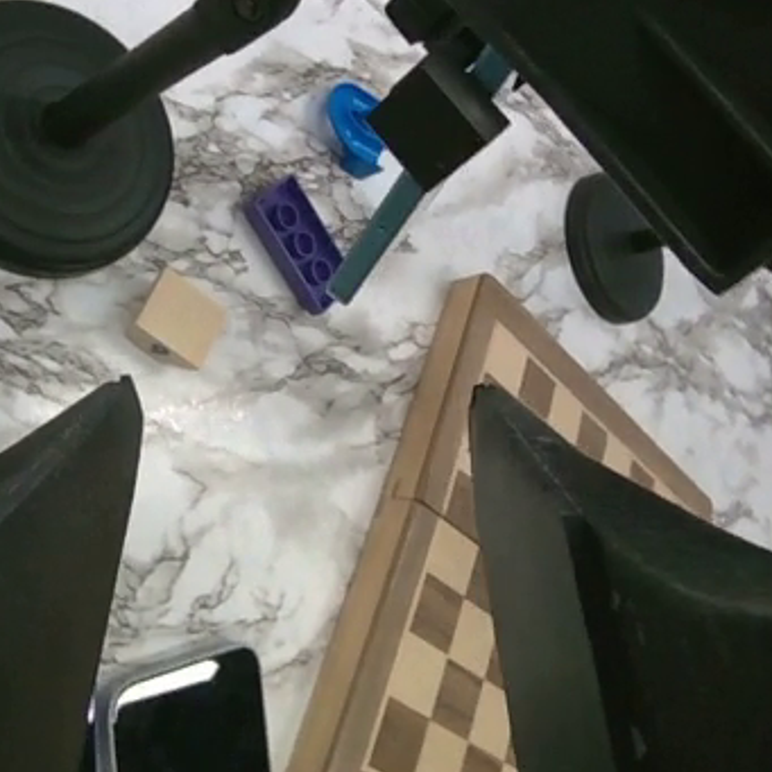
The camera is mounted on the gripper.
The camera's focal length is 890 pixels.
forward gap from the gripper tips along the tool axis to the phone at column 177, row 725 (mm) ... 10
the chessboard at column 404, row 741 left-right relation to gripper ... right
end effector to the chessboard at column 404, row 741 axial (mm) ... 20
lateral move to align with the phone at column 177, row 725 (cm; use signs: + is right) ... -5.7
